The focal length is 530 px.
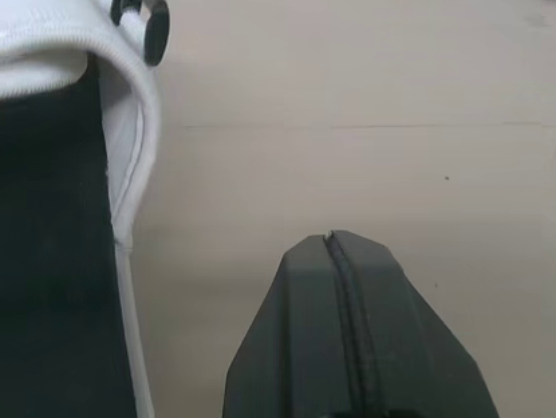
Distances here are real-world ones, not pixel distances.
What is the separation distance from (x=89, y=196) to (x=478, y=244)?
0.142 metres

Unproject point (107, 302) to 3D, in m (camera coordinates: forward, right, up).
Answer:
(0.120, -0.039, -0.021)

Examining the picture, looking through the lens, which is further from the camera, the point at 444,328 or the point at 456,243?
the point at 456,243

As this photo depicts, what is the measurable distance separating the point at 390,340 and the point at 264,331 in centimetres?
1.7

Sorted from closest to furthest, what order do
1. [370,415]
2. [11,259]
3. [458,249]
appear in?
[370,415] < [11,259] < [458,249]

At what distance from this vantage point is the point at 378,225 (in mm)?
193

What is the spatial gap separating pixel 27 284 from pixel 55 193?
0.024 m

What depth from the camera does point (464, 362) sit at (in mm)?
64

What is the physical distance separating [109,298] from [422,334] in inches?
3.13

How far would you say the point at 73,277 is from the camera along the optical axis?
0.122 meters

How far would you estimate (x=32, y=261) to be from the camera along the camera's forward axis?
0.404 feet

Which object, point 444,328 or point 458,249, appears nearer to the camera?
point 444,328

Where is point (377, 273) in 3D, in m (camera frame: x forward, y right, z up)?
(0.074, 0.014, -0.009)

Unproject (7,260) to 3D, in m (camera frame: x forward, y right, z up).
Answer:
(0.123, -0.063, -0.012)

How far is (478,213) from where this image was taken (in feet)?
0.701

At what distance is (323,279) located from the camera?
0.240 ft

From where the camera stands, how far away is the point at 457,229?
0.203m

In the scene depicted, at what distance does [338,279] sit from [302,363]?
16 mm

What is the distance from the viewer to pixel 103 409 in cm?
10.4

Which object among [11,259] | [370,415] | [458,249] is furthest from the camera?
[458,249]

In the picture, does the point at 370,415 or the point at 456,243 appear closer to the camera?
the point at 370,415

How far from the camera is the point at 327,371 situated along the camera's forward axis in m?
0.060

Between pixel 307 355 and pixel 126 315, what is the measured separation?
0.252ft
